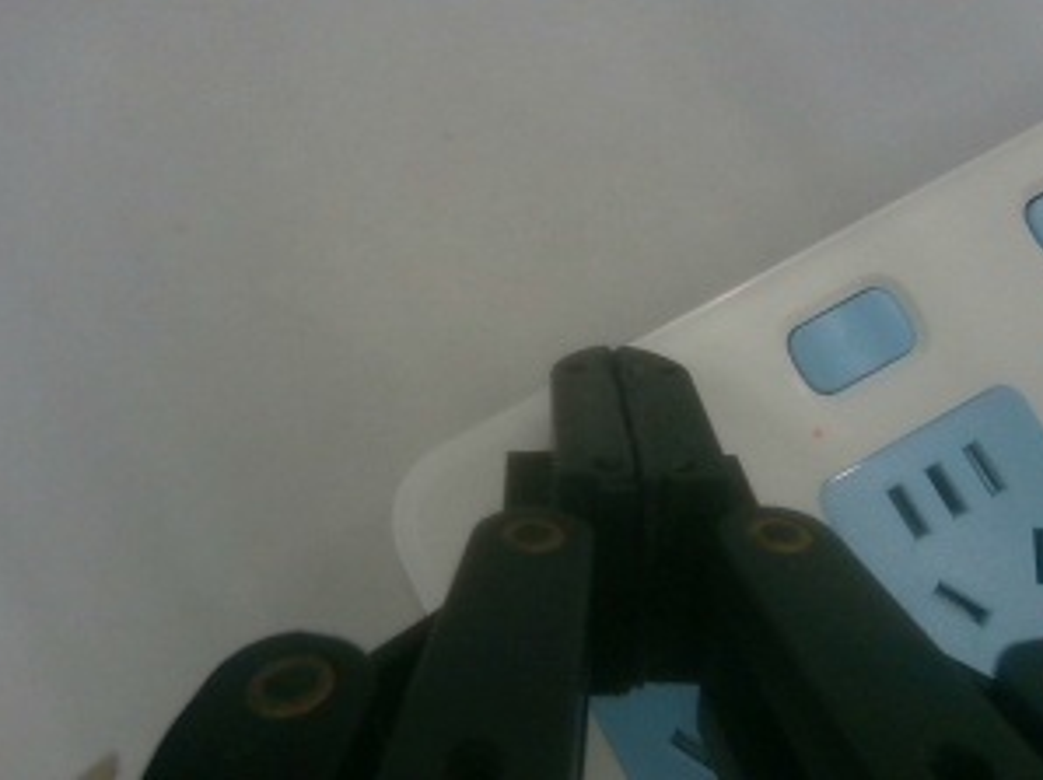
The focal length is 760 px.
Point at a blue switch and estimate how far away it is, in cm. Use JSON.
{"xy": [859, 337], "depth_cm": 11.2}
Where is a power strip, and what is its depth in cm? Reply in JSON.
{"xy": [992, 379], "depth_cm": 11.0}
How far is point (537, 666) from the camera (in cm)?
5.6
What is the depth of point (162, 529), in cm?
14.0
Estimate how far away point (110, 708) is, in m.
0.14
